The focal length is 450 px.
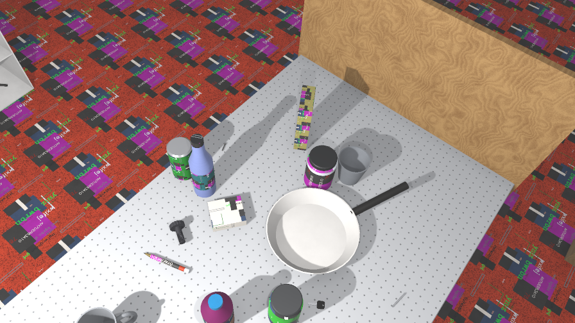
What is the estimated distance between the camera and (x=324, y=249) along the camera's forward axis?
3.793 ft

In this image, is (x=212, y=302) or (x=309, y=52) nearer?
(x=212, y=302)

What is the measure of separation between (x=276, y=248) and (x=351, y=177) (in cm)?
28.3

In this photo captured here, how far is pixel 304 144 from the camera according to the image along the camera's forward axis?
1.303 metres

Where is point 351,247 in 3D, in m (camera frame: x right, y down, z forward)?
(0.163, 0.219, 1.136)

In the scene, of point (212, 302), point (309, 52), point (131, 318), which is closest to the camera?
point (212, 302)

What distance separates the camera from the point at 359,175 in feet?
3.966

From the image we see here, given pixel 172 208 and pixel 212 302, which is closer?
pixel 212 302

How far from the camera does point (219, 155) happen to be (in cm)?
129.9

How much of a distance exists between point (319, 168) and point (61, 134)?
1552mm

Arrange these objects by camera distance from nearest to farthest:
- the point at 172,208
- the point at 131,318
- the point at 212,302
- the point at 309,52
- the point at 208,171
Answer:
the point at 212,302 → the point at 131,318 → the point at 208,171 → the point at 172,208 → the point at 309,52

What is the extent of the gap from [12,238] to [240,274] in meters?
1.271

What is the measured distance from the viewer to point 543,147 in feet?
3.836

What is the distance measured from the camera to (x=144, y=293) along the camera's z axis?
42.04 inches

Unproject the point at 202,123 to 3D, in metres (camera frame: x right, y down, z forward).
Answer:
(-0.427, -0.192, 2.253)

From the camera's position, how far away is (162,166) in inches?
82.64

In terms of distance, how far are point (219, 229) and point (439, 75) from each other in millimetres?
726

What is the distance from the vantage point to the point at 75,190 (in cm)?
200.1

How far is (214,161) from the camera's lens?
128.6 centimetres

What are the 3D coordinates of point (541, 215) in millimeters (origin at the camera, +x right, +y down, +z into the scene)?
(1182, 252, 2089)

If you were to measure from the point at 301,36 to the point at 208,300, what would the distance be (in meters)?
0.928

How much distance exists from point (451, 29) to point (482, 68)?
12.9cm

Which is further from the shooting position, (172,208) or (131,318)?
(172,208)
